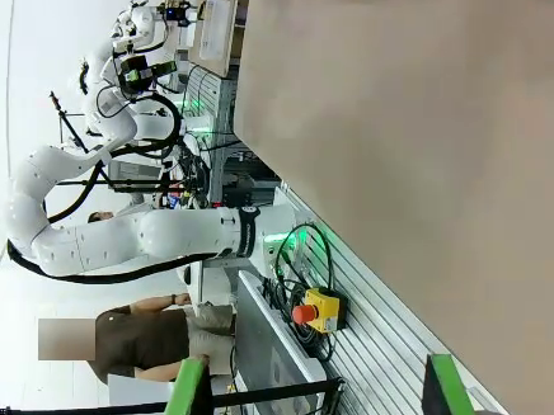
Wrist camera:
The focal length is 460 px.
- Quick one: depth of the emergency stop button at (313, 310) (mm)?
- The camera is 909 mm from the emergency stop button at (313, 310).
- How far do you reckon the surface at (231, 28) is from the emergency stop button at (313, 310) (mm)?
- Somewhere around 1482 mm.
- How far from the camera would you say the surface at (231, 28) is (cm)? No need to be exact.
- Roughly 195 cm.
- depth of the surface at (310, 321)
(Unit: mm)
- The depth is 918 mm.
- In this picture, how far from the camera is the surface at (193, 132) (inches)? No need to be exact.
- Around 95 in.
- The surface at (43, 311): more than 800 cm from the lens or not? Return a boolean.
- False
